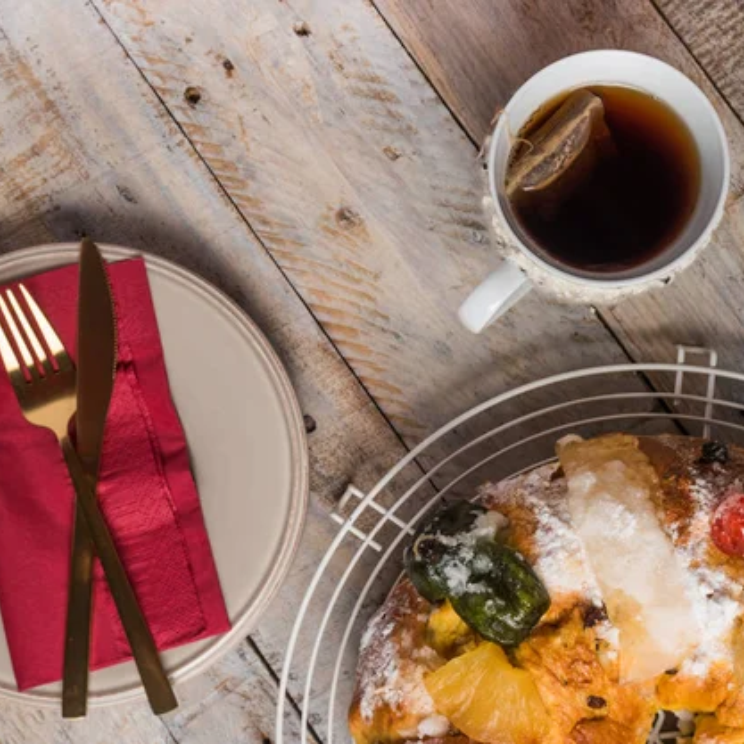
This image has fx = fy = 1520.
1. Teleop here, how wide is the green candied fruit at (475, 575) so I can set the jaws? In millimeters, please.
I'd estimate 31 millimeters.
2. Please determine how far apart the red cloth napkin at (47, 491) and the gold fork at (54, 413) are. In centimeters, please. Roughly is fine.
The distance is about 4 centimeters.
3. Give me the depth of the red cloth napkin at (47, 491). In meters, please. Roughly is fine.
Somewhere near 0.66 meters.
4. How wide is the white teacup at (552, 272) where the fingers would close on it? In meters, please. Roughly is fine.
About 0.10 meters.
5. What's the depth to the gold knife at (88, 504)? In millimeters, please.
That's 651 millimeters.
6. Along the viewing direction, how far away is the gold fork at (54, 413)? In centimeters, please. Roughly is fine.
The depth is 65 centimeters.
